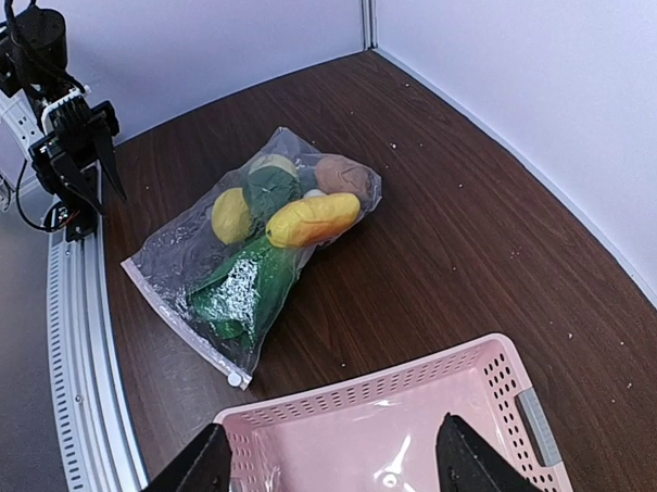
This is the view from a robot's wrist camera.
The spot at column 594, row 214 and the spot at column 591, row 310: which of them is farther from the lens? Use a full sentence.
Answer: Comparing the spot at column 591, row 310 and the spot at column 594, row 214, the more distant object is the spot at column 594, row 214.
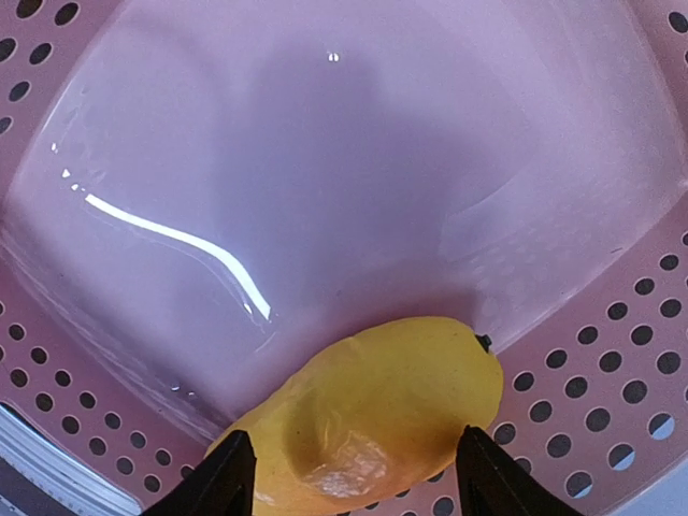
The spot at column 578, row 490 and the spot at column 340, row 312: which of them is farther from the lens? Use a full sentence.
Answer: Comparing the spot at column 340, row 312 and the spot at column 578, row 490, the more distant object is the spot at column 340, row 312.
